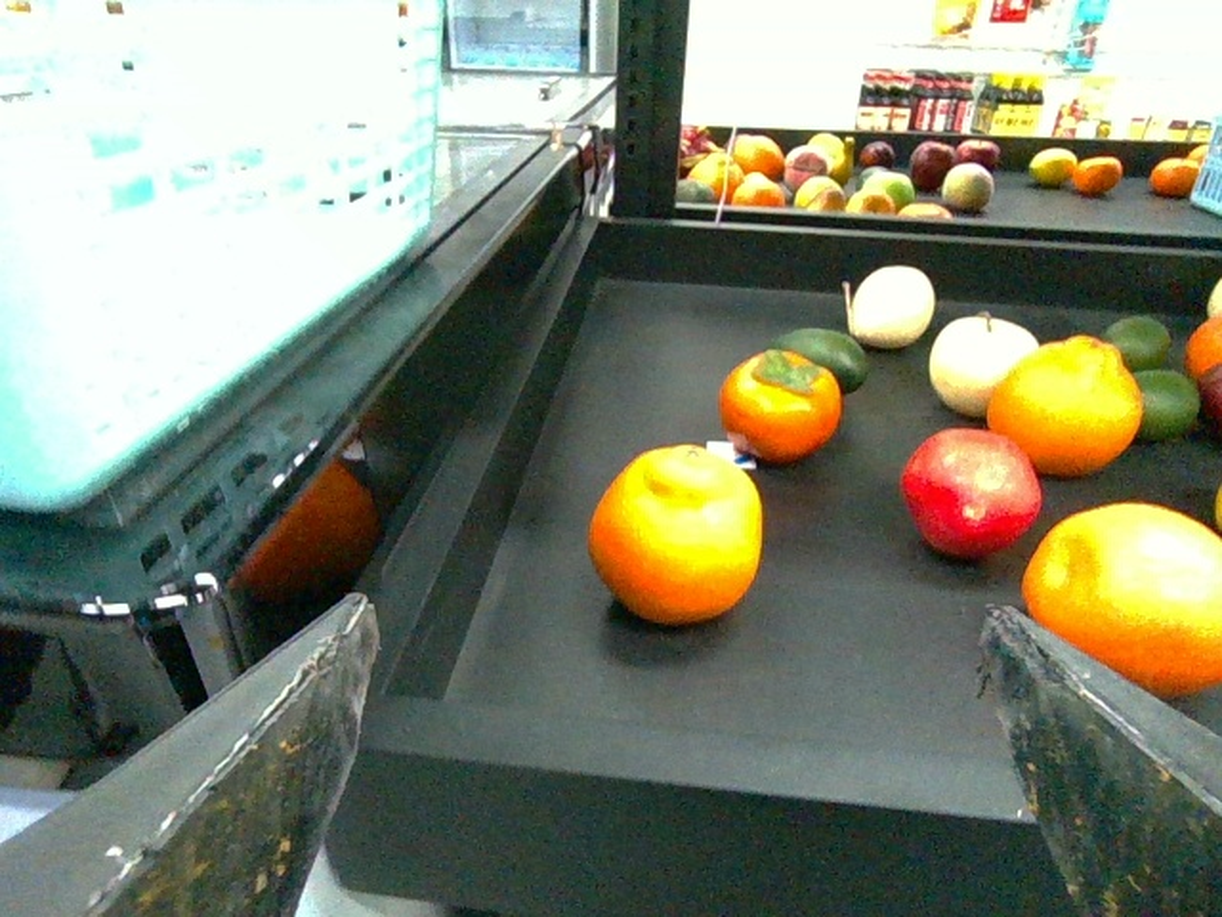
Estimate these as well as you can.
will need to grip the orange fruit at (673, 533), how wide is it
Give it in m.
Just about 0.093 m.

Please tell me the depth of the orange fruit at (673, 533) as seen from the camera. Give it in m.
It's 0.388 m away.

